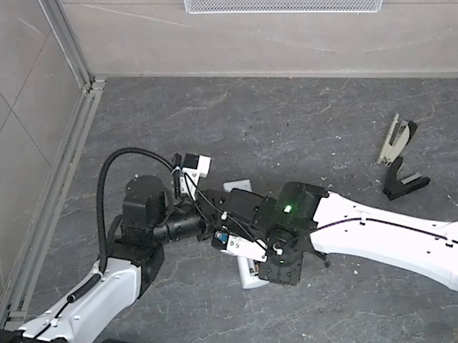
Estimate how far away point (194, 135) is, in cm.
110.3
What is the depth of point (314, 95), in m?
1.19
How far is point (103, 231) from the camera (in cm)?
63.5
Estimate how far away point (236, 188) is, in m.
0.62
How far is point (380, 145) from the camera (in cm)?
107.7
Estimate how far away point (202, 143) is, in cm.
108.6
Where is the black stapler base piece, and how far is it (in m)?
(394, 188), 0.987 m
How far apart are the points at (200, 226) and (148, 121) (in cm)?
48.9
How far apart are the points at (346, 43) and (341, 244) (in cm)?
76.2
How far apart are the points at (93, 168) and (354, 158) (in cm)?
62.2
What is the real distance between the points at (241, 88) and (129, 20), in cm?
34.0
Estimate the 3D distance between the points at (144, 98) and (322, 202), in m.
0.77
